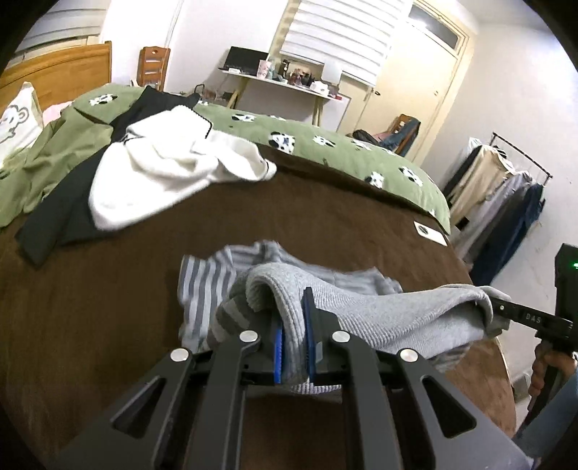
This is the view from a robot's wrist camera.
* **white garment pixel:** (163,173)
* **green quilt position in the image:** (325,144)
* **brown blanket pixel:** (108,311)
